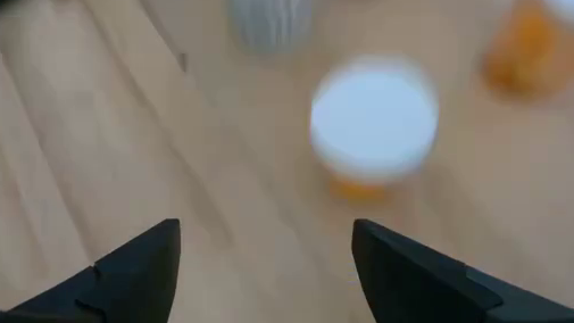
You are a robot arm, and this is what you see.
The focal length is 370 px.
<question>Splitting the picture with one vertical line so the white cap at (373,123) and the orange white-capped bottle at (546,51) land on different sides, which side gets the orange white-capped bottle at (546,51): left or right? Answer in JSON.</question>
<answer>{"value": "right"}</answer>
<question>Would shifting the gripper to the left, as the camera sees it, shrink its sideways misalignment with the white cap at (373,123)? Answer in JSON.</question>
<answer>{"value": "no"}</answer>
<question>Rotate this image 180 degrees: would the orange white-capped bottle at (546,51) then appear lower than the white cap at (373,123)? Answer in JSON.</question>
<answer>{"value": "yes"}</answer>
<question>Which side of the image has the orange white-capped bottle at (546,51) in it, left or right? Answer in JSON.</question>
<answer>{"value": "right"}</answer>
